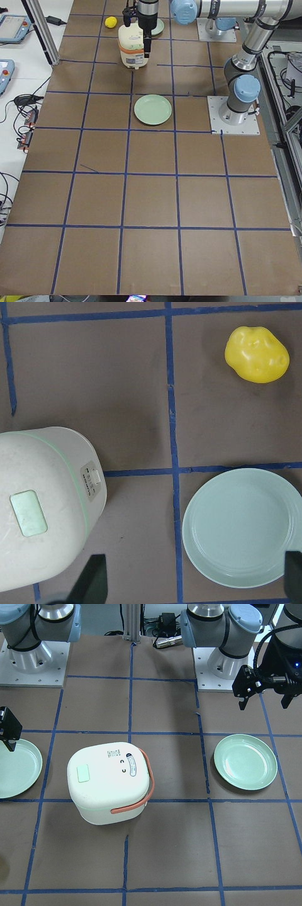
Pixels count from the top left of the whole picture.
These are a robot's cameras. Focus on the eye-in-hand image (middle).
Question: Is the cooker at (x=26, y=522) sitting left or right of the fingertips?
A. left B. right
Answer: A

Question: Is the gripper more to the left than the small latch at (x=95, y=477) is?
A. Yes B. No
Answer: B

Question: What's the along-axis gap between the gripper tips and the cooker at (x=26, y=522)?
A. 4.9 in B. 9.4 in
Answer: A

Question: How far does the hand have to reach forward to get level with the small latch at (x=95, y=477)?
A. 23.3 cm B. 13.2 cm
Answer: A

